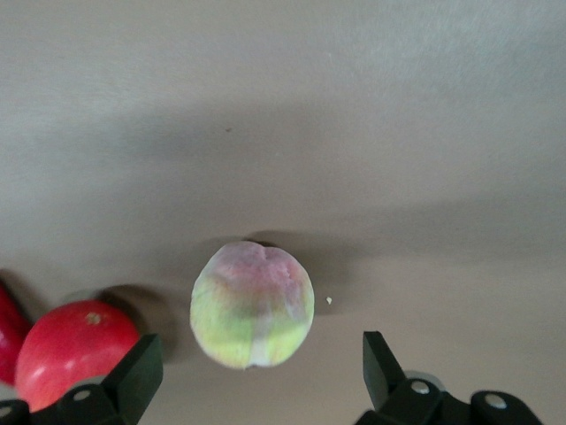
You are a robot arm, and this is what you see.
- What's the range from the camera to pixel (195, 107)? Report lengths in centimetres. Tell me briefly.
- About 21.6 centimetres from the camera.
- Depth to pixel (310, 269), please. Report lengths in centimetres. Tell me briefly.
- Maybe 24.9 centimetres.
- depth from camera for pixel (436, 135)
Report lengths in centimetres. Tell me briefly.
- I'd say 20.9 centimetres.
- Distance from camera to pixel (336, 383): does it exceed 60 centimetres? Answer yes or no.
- No
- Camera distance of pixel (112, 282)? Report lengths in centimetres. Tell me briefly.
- Approximately 26.8 centimetres.
